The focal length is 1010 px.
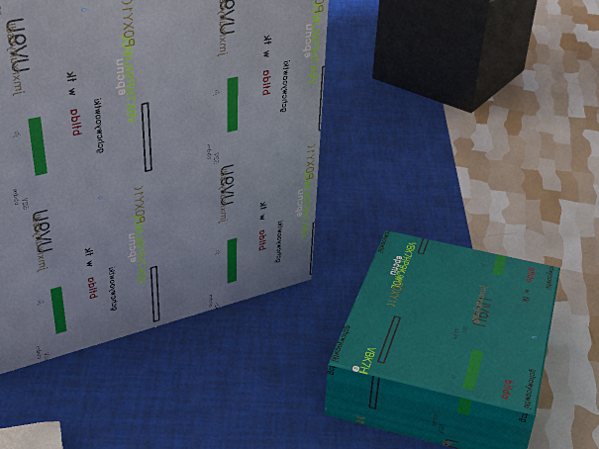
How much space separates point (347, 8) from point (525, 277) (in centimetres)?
33.7

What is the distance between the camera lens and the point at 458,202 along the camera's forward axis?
1.665ft

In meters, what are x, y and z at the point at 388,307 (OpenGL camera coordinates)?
(0.035, -0.032, -0.395)

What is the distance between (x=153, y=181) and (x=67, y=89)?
53 mm

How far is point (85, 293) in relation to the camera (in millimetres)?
393

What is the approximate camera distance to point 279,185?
41.2 cm

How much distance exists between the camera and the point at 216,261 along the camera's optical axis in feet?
1.369

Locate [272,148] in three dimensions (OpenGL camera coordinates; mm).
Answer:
(-11, 30, -399)

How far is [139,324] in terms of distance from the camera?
41.6 cm

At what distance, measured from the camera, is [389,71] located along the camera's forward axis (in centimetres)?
60.3

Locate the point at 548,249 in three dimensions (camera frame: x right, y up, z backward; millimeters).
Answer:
(118, -12, -478)

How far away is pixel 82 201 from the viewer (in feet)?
1.212

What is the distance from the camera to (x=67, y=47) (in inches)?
13.15

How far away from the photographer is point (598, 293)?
0.453m
